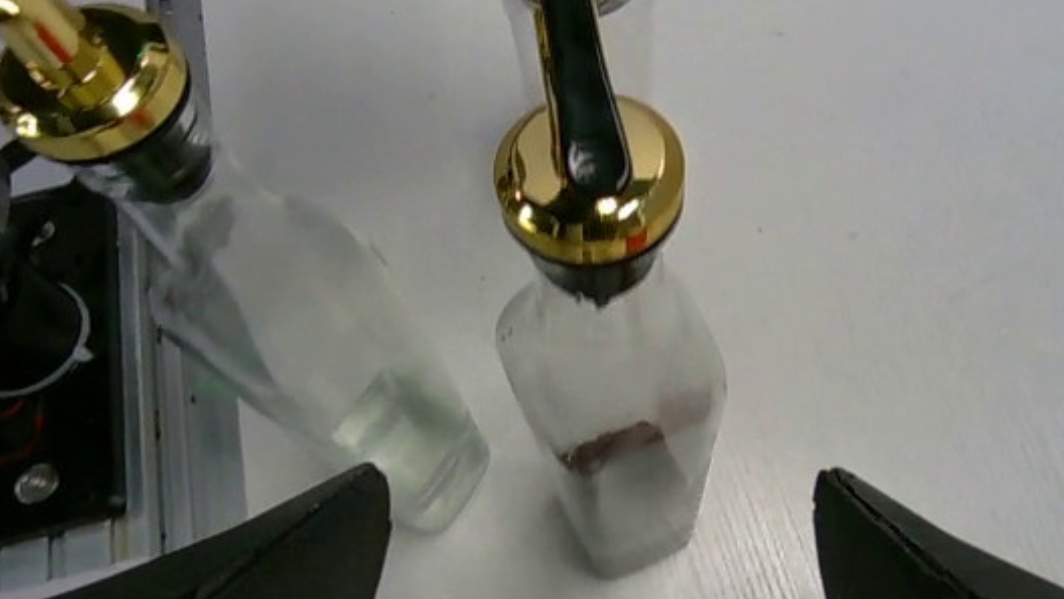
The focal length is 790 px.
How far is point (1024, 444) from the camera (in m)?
0.39
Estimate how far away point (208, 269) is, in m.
0.19
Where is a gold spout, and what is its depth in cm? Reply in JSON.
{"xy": [93, 77], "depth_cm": 14.5}
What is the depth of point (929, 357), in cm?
41.1
